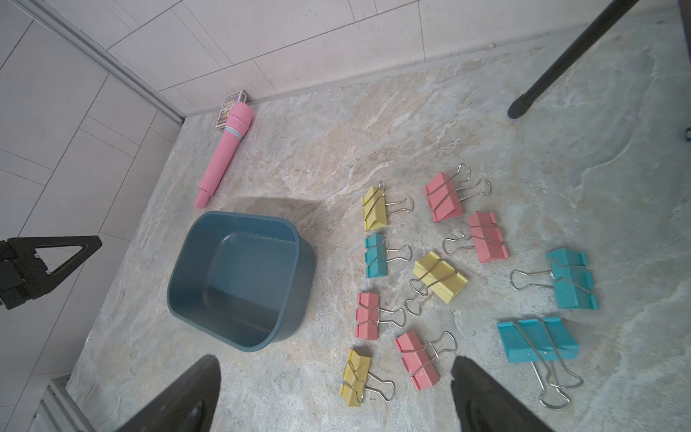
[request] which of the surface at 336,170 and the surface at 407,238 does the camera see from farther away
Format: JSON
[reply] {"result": "surface at 336,170"}
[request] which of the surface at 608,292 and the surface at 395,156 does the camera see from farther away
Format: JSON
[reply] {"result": "surface at 395,156"}
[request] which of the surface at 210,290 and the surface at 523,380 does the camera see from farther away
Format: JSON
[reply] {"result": "surface at 210,290"}
